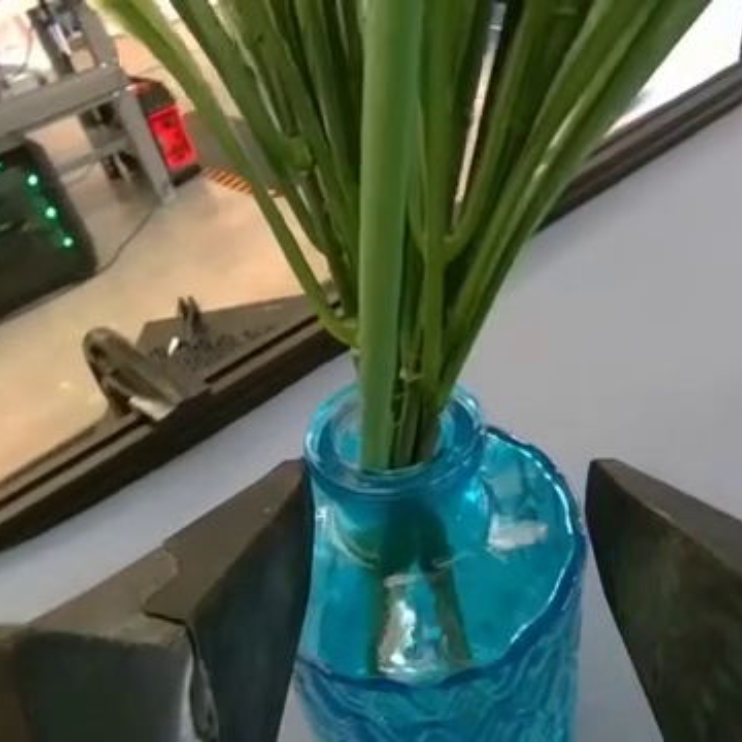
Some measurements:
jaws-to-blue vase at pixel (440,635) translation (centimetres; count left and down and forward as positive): [+0, +2, -1]
